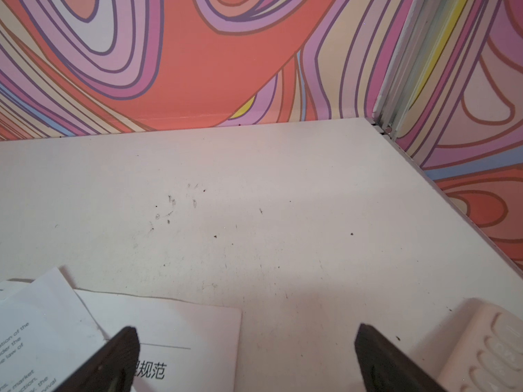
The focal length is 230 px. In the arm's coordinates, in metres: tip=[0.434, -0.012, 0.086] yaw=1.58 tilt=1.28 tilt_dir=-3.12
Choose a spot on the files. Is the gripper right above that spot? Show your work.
Files: at (14, 340)
Spot straight below the gripper: (244, 385)
Error right in the picture ~ -0.164 m
Error up in the picture ~ 0.026 m
Picture right, in the arm's axes = (cos(yaw), sin(yaw)) = (cos(1.58), sin(1.58)) = (-0.009, 1.000)
Picture up, in the arm's axes = (-sin(yaw), cos(yaw)) = (-1.000, -0.009)
Move = error right * picture right + error up * picture up = -0.164 * (-0.009, 1.000) + 0.026 * (-1.000, -0.009) = (-0.025, -0.164) m
Target = tip + move = (0.434, -0.012) + (-0.025, -0.164) = (0.409, -0.176) m
Length of the move = sqrt((-0.025)**2 + (-0.164)**2) = 0.166 m
Lined up (within 0.02 m)? 0.166 >= 0.02, so no
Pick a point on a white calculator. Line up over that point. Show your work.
White calculator: at (518, 358)
Spot straight below the gripper: (244, 385)
Error right in the picture ~ 0.164 m
Error up in the picture ~ 0.007 m
Picture right, in the arm's axes = (cos(yaw), sin(yaw)) = (cos(1.58), sin(1.58)) = (-0.009, 1.000)
Picture up, in the arm's axes = (-sin(yaw), cos(yaw)) = (-1.000, -0.009)
Move = error right * picture right + error up * picture up = 0.164 * (-0.009, 1.000) + 0.007 * (-1.000, -0.009) = (-0.008, 0.164) m
Target = tip + move = (0.434, -0.012) + (-0.008, 0.164) = (0.426, 0.152) m
Length of the move = sqrt((-0.008)**2 + 0.164**2) = 0.164 m
Lined up already (within 0.02 m)? 0.164 >= 0.02, so no
